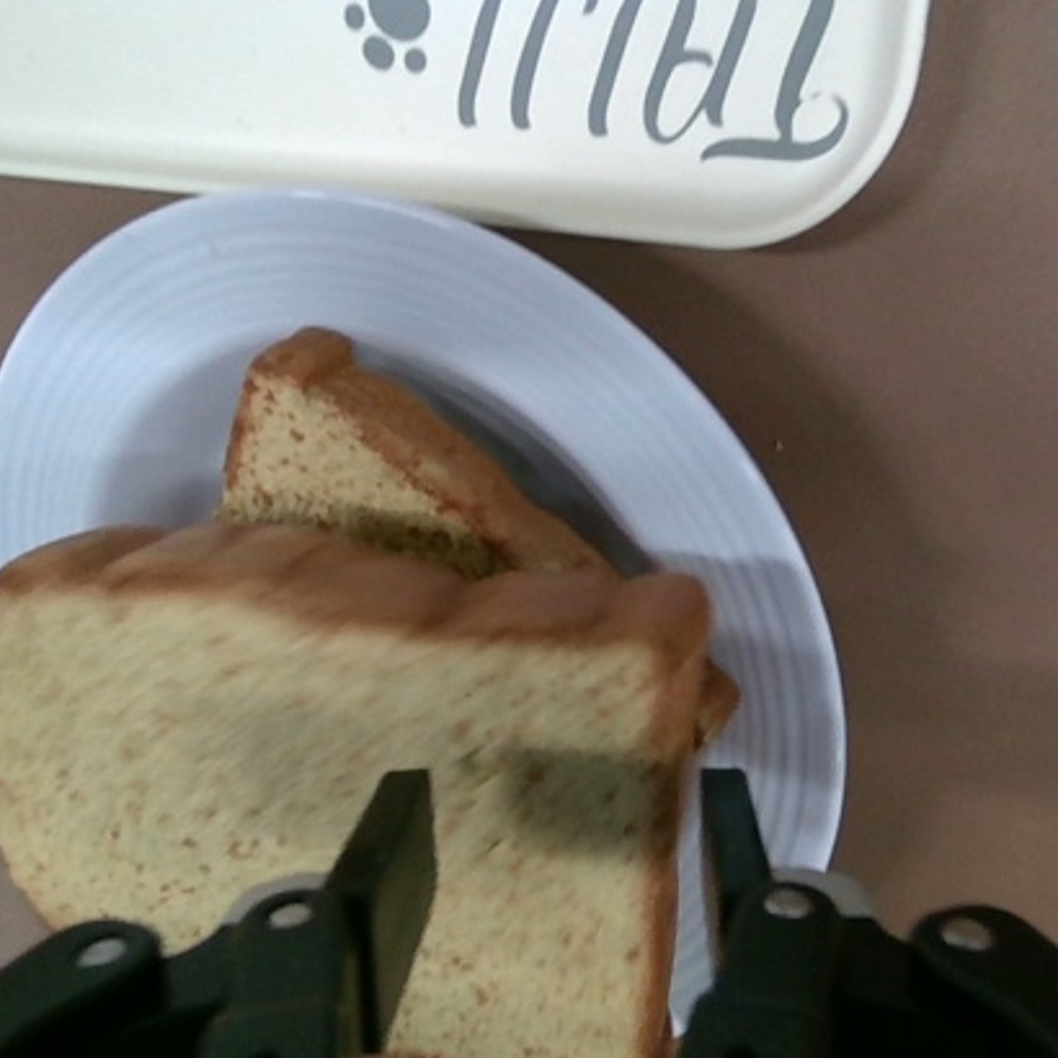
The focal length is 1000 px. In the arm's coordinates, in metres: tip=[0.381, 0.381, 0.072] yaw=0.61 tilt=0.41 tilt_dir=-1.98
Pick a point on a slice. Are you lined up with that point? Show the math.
Slice: at (192, 700)
Where the gripper would land: (566, 813)
Gap right in the image ≈ -0.069 m
Gap up in the image ≈ 0.011 m
Image right, in the arm's axes = (cos(yaw), sin(yaw)) = (cos(0.61), sin(0.61)) = (0.820, 0.573)
Image up, in the arm's axes = (-sin(yaw), cos(yaw)) = (-0.573, 0.820)
Move = gap right · image right + gap up · image up = -0.069 · (0.820, 0.573) + 0.011 · (-0.573, 0.820) = (-0.063, -0.031) m
Goal = tip + move = (0.381, 0.381) + (-0.063, -0.031) = (0.318, 0.350) m
Distance to move = √((-0.063)² + (-0.031)²) = 0.070 m
Lined up (within 0.02 m)? 0.070 ≥ 0.02, so no
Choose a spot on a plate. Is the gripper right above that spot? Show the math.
Plate: at (117, 385)
Where the gripper would land: (566, 813)
Gap right in the image ≈ -0.126 m
Gap up in the image ≈ 0.052 m
Image right, in the arm's axes = (cos(yaw), sin(yaw)) = (cos(0.61), sin(0.61)) = (0.820, 0.573)
Image up, in the arm's axes = (-sin(yaw), cos(yaw)) = (-0.573, 0.820)
Move = gap right · image right + gap up · image up = -0.126 · (0.820, 0.573) + 0.052 · (-0.573, 0.820) = (-0.133, -0.030) m
Goal = tip + move = (0.381, 0.381) + (-0.133, -0.030) = (0.248, 0.351) m
Distance to move = √((-0.133)² + (-0.030)²) = 0.136 m
Lined up (within 0.02 m)? 0.136 ≥ 0.02, so no
